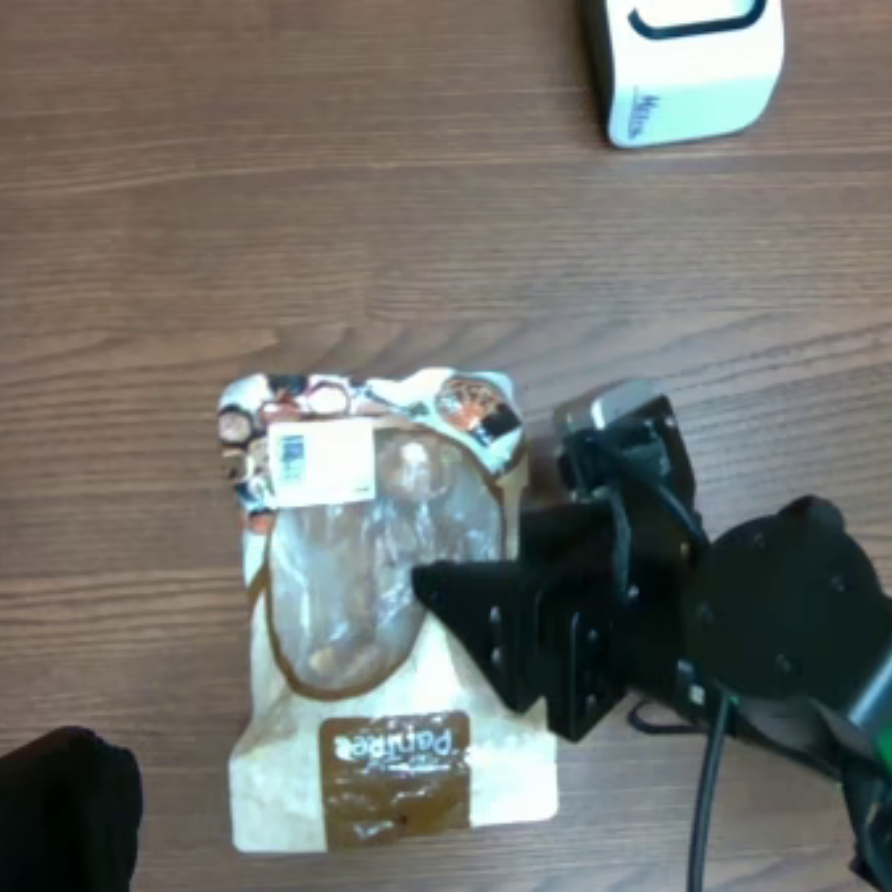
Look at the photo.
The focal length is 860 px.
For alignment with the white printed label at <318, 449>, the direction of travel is left.
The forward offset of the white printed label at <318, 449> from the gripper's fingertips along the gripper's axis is 0.309 m.
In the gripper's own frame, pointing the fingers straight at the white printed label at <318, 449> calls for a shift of 0.108 m to the left and 0.099 m down.
